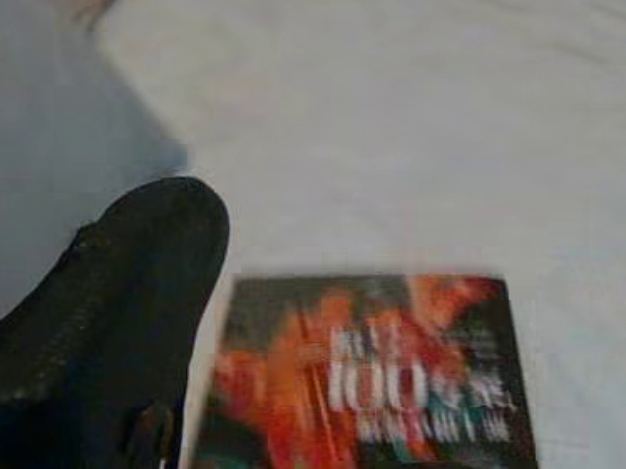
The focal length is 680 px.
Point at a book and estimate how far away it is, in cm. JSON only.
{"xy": [367, 426], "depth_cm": 29.5}
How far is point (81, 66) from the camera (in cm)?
35.3
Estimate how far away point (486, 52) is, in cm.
62.0
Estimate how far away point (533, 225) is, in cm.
42.0
